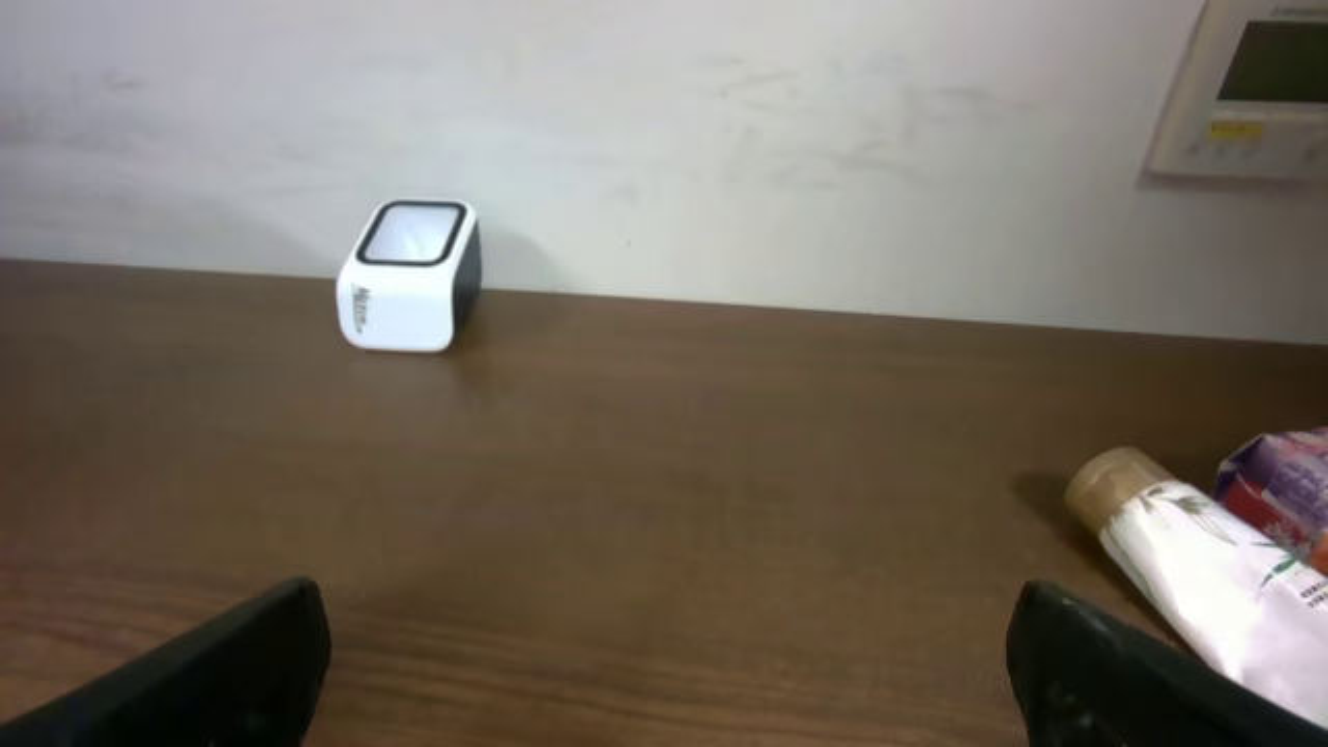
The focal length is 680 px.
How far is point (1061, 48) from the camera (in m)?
0.508
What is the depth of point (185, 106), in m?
0.599
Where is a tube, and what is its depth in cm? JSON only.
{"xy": [1194, 571], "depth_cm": 30.0}
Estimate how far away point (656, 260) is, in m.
0.623
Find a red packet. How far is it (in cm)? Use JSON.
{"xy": [1287, 482], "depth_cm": 34.4}
